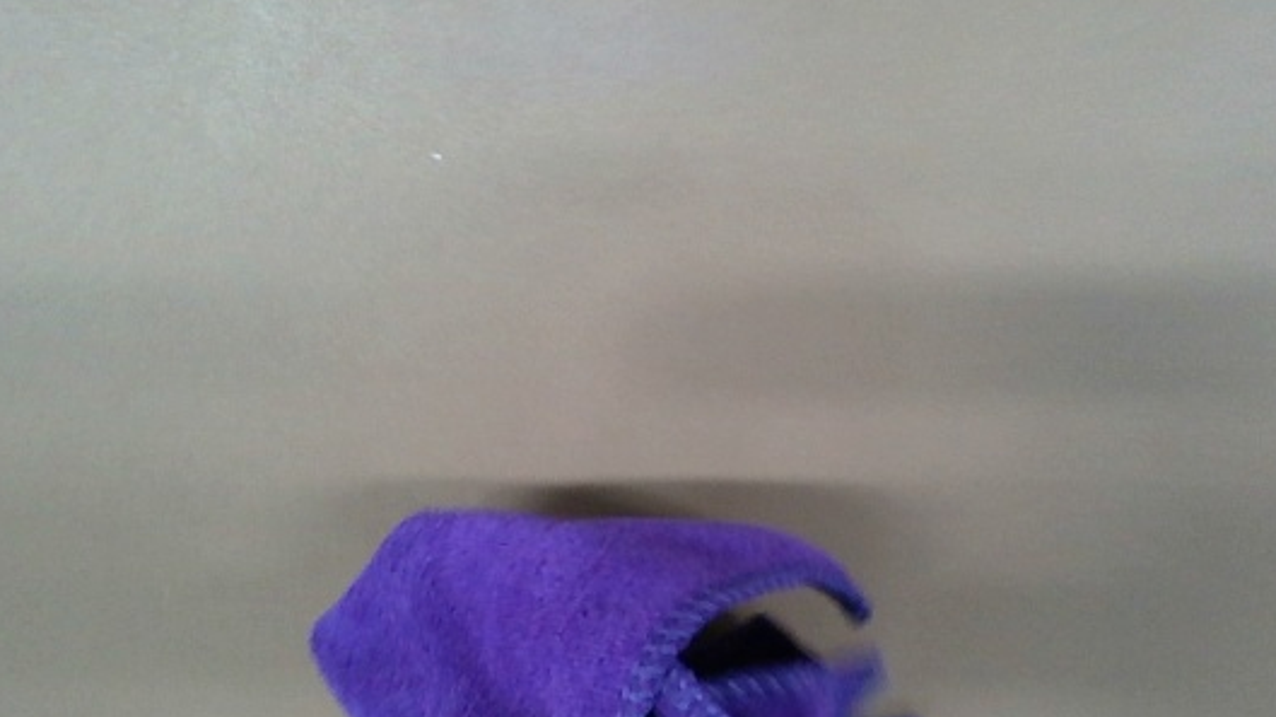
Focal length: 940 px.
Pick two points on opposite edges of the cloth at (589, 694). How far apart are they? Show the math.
True size ≈ 14.0 cm
Edge pixels: (336, 694), (864, 694)
Size in pixels = 864 − 336 = 528 px
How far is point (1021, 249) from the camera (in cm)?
23.7
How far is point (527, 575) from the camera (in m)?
0.187
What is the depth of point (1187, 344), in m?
0.244
